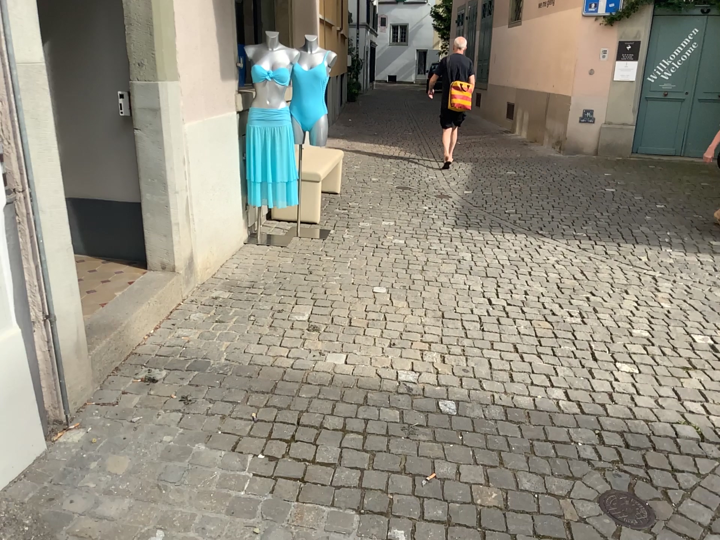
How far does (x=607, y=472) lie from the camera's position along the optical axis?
2.31 metres

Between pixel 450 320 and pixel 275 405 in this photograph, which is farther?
pixel 450 320

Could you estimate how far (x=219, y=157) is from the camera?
4.05 m

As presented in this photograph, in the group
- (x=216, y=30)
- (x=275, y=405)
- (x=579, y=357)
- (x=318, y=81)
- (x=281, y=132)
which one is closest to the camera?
(x=275, y=405)

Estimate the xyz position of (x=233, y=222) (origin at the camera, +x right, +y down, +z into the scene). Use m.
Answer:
(-0.89, -0.35, 4.40)

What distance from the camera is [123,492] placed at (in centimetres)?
202

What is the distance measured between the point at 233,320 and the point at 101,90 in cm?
154

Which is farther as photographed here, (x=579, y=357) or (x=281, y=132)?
(x=281, y=132)

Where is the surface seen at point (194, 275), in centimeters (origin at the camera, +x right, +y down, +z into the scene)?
(-99, 3, 371)

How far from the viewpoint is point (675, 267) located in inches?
193

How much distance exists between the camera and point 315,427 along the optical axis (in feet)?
8.04

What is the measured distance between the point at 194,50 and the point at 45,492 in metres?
2.57

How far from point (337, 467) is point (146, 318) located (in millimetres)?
1431

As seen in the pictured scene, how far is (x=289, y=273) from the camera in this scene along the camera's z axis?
4.15 metres

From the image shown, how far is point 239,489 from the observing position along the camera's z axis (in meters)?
2.07

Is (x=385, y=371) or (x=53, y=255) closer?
(x=53, y=255)

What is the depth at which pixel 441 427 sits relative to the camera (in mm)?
2518

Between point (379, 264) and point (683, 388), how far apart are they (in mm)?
2182

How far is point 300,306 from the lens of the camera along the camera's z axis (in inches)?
143

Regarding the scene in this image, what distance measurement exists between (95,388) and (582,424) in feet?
6.93

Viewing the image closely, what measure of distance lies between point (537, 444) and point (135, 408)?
1667 millimetres

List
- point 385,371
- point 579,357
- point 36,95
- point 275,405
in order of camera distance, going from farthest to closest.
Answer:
point 579,357 > point 385,371 > point 275,405 > point 36,95

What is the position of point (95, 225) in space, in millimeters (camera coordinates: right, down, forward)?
(-1623, -285, 3756)
